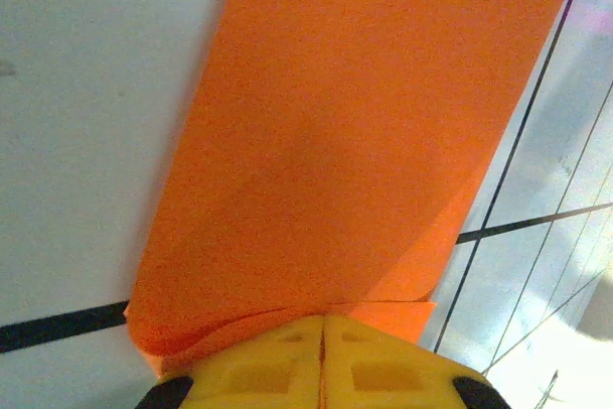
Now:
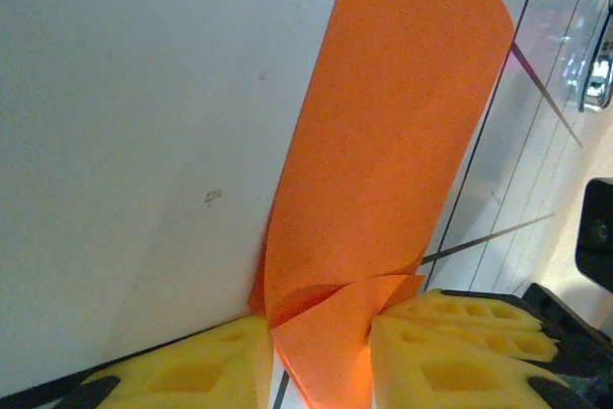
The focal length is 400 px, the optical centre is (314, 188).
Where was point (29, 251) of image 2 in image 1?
out of view
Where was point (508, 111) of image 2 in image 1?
[587, 43]
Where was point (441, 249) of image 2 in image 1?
[487, 225]
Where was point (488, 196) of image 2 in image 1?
[555, 163]
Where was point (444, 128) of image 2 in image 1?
[488, 40]
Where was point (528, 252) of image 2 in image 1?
[603, 243]
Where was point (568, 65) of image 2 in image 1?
out of view
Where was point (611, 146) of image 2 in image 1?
out of view
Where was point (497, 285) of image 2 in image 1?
[563, 279]
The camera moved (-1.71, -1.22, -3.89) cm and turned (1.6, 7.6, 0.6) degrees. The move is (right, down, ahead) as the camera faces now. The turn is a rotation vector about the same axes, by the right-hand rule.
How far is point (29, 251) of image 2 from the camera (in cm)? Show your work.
In image 1: out of view, so can't triangulate
Depth ≈ 5.1 cm
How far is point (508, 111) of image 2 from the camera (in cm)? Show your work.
In image 1: (587, 43)
Lens distortion: small
Without the rotation = (587, 43) rotated by (-1.6, -7.6, -0.6) degrees = (512, 63)
Disparity in y = 63 - 111 = -48 px
Pixels from centre = 63 - 188 = -125 px
Depth = (focal length · move down - pixels from centre · move ahead) / disparity = (400 · (-1.22) - (-125) · (-3.89)) / (-48) = (-488 - 486.25) / (-48) = -974.25 / (-48) = 20.3 cm
